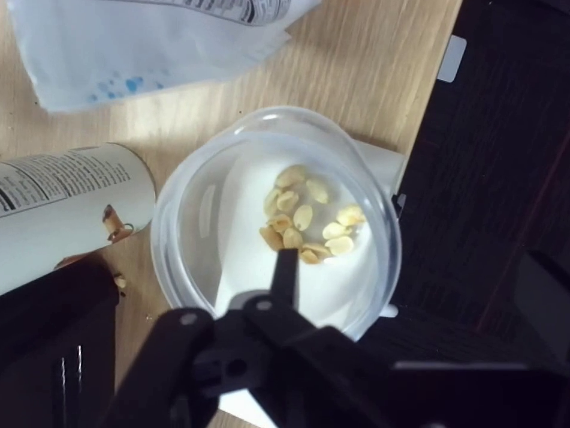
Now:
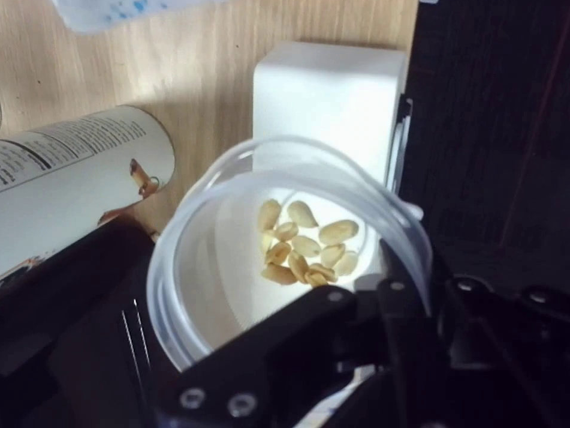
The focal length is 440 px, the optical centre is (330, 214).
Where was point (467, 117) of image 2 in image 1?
[464, 196]
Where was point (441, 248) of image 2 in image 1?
[417, 319]
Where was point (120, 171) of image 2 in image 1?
[91, 216]
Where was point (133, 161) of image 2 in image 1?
[109, 207]
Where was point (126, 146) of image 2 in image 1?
[104, 190]
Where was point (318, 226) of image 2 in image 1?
hidden
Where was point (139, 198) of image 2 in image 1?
[108, 243]
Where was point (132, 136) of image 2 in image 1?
[114, 180]
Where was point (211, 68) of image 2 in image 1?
[210, 127]
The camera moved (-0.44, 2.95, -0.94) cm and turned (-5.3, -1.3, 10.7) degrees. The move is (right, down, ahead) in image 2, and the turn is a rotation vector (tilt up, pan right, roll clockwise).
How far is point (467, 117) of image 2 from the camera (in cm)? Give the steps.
Match in image 1: (464, 196)
Lens distortion: small
Without the rotation = (464, 196) rotated by (5.3, 1.3, -10.7) degrees = (467, 129)
Disparity in y = 129 - 117 = 12 px
Pixels from centre = 129 - 214 = -85 px
Depth = (focal length * move down - pixels from centre * move ahead) / disparity = (440 * 2.95 - (-85) * (-0.94)) / 12 = (1298 - 79.9) / 12 = 1218.1 / 12 = 101.5 cm
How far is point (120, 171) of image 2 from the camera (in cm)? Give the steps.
Match in image 1: (91, 216)
Lens distortion: small
Without the rotation = (91, 216) rotated by (5.3, 1.3, -10.7) degrees = (105, 219)
Disparity in y = 219 - 171 = 48 px
Pixels from centre = 219 - 214 = 5 px
Depth = (focal length * move down - pixels from centre * move ahead) / disparity = (440 * 2.95 - 5 * (-0.94)) / 48 = (1298 - (-4.7)) / 48 = 1302.7 / 48 = 27.1 cm
